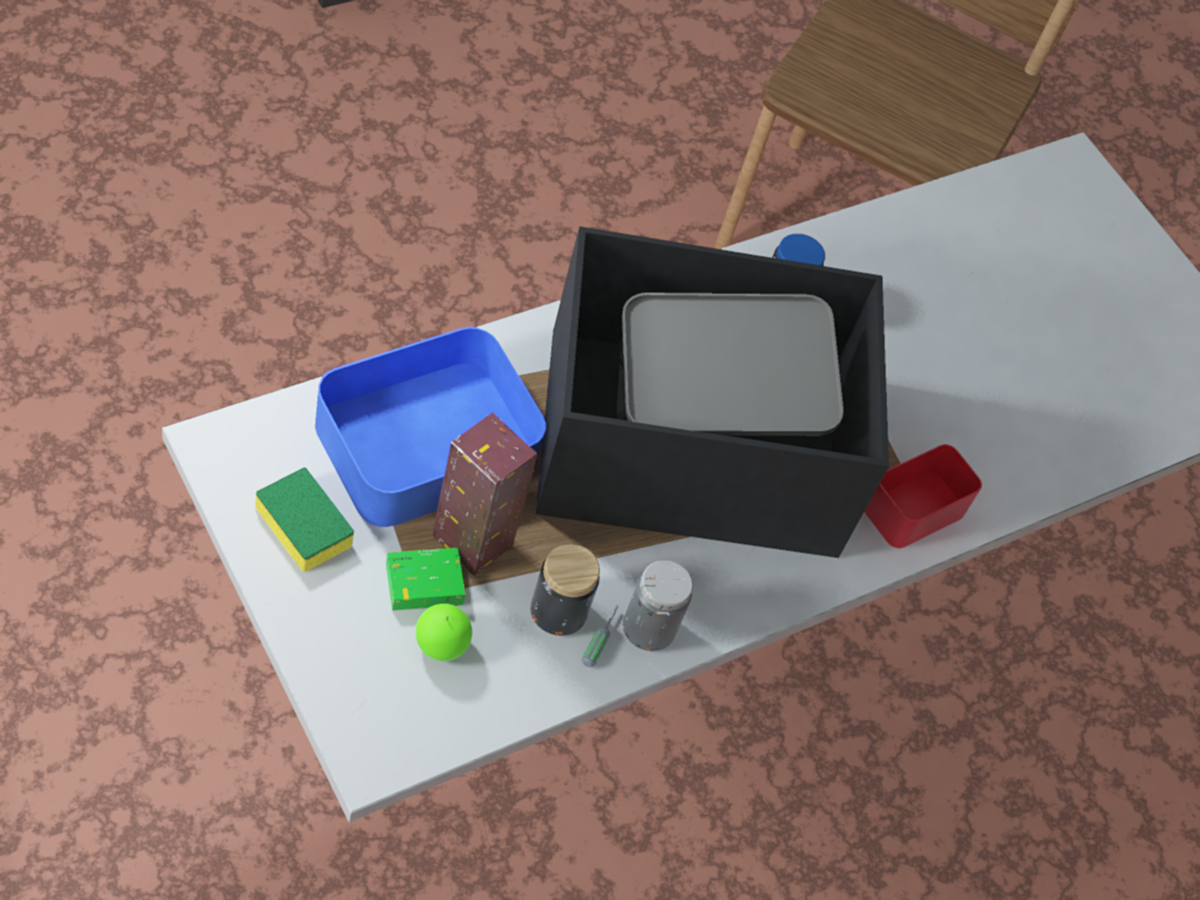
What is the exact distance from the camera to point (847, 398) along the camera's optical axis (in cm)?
250.7

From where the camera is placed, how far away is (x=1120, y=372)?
2.726m

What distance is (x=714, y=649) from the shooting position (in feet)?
7.716

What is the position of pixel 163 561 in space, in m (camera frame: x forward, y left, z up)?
(3.232, 0.747, -0.191)

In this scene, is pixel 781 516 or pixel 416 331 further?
pixel 416 331

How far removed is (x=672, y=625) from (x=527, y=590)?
19.5cm

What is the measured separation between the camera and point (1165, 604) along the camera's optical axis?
3552mm

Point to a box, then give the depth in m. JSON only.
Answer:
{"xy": [483, 492], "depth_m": 2.209}

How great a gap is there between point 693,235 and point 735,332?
148.4cm

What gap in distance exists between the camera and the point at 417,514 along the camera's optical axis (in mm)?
2375

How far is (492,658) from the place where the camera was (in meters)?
2.290

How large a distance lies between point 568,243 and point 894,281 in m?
1.164

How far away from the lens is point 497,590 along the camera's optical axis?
234.4 cm

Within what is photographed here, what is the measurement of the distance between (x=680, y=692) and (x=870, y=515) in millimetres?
866

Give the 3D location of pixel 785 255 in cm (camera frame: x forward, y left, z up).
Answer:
(258.7, -25.4, 26.6)

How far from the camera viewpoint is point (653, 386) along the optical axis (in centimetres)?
235.6

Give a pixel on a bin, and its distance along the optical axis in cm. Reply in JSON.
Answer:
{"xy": [416, 418], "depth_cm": 246.2}

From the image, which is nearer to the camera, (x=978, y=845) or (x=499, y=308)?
(x=978, y=845)

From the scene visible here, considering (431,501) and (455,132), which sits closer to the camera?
(431,501)
